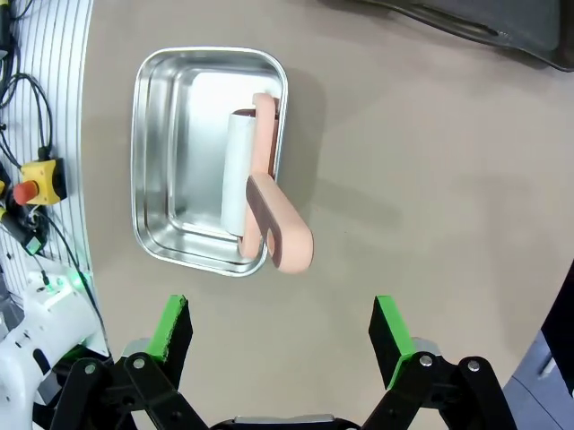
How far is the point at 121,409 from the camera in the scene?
0.285ft

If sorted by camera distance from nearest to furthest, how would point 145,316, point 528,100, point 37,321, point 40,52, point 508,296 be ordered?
point 528,100
point 508,296
point 145,316
point 40,52
point 37,321

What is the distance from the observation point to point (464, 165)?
0.267 m

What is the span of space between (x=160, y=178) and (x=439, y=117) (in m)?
0.265

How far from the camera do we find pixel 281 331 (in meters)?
0.361

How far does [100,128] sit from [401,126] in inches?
12.18

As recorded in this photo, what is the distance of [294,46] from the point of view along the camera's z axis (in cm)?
25.7

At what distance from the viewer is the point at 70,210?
0.534 metres

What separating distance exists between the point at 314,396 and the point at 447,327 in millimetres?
196

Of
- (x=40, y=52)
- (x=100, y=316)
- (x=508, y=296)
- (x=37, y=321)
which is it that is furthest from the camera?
(x=100, y=316)

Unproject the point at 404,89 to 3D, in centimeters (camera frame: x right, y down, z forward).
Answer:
(10.1, -11.5, 25.5)

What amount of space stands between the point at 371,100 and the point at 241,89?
4.55 inches

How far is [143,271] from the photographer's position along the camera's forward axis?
0.364 m

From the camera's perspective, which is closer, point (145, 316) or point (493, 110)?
point (493, 110)

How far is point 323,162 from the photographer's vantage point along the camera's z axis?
0.948 feet

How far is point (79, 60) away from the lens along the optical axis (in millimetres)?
428

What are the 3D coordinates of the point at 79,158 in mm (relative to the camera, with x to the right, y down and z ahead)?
(-372, -112, 492)

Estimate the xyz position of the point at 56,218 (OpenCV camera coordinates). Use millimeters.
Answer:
(-472, -6, 547)

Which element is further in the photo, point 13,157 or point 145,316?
point 13,157

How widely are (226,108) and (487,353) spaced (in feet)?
1.347

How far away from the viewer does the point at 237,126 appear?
241 millimetres

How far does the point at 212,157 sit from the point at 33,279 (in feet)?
2.062

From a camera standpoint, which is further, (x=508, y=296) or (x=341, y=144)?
(x=508, y=296)
